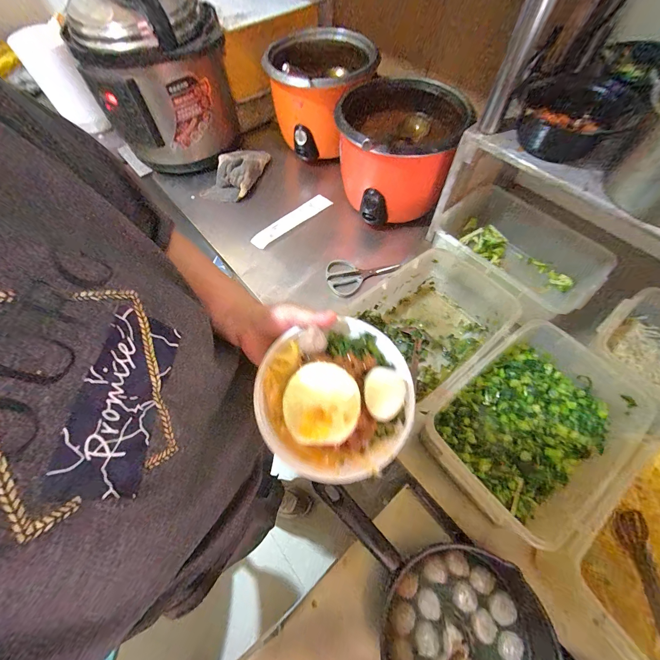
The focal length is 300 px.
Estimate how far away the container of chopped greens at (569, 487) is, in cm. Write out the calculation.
Opposite edges: (599, 356), (479, 511)
Actual span ≈ 30.4 cm
Span in the image = √((599 − 479)² + (511 − 356)²) = 196 px
Distance from the camera = focal length × actual span ÷ span in the image = 300 × 30.4 ÷ 196 = 46.5 cm
